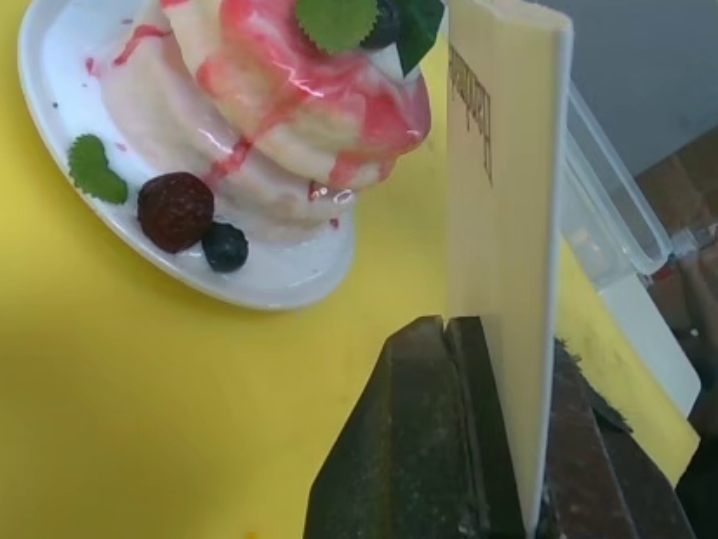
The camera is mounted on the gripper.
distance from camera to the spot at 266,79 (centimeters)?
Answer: 15.1 centimeters.
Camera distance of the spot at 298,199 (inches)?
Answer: 6.9 inches.
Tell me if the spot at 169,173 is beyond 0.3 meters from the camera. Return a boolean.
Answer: False
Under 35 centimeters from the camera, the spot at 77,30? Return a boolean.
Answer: True
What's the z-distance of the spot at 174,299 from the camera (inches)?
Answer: 6.6 inches.
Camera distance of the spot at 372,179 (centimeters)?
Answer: 18.3 centimeters.
